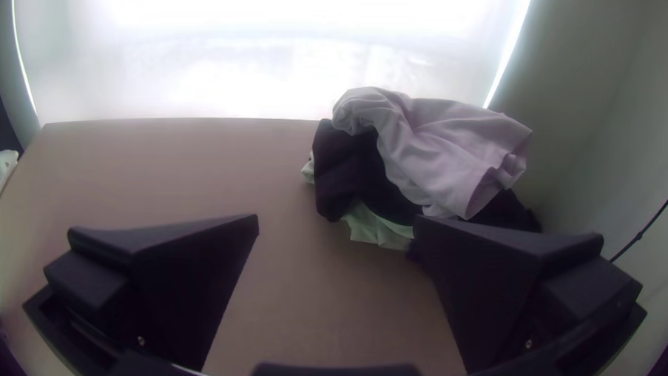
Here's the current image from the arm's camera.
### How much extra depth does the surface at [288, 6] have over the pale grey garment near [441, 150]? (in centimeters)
17.6 cm

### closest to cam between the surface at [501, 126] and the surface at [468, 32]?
the surface at [501, 126]

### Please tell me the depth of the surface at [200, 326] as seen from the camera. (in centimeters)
6.4 cm

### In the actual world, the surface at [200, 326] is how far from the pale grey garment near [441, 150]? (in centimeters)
28.7 cm

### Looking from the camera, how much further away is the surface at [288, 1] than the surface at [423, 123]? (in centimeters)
11.9 cm

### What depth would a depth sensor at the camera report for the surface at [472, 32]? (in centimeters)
50.7 cm

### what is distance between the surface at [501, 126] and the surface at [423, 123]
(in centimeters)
11.3 cm

